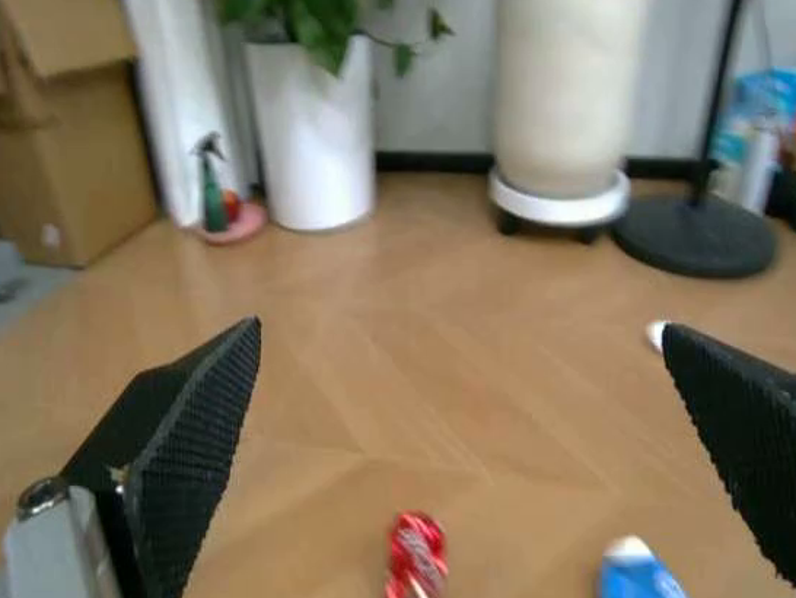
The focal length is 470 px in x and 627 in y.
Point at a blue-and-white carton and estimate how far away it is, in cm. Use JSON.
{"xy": [646, 597], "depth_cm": 54.6}
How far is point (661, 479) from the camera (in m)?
0.728
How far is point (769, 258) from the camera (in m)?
1.151
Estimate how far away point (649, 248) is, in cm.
120.4
